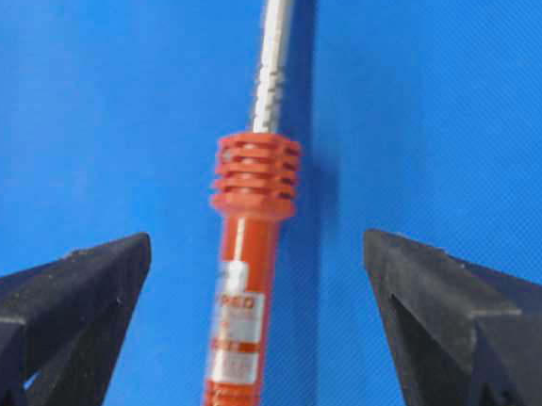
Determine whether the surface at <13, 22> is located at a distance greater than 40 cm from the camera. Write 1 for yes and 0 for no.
0
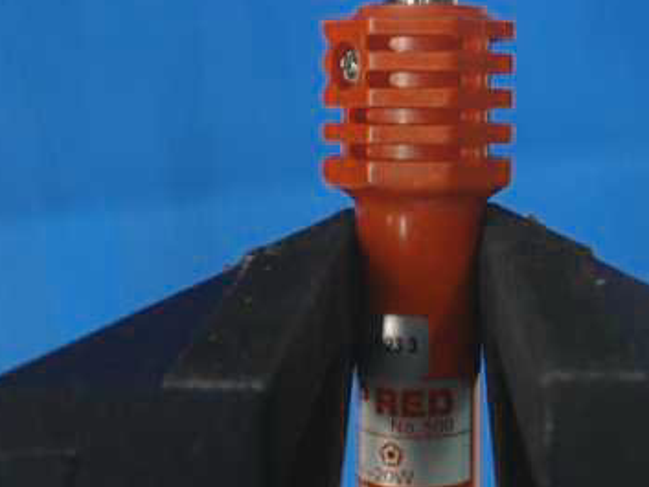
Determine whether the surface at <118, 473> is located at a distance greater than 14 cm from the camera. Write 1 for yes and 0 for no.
0
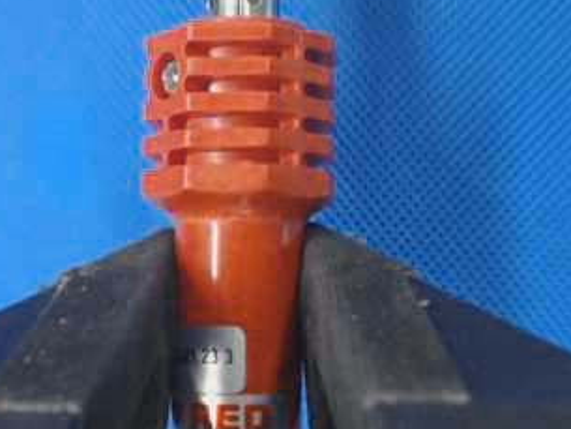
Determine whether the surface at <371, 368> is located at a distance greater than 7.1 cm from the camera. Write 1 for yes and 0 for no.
1
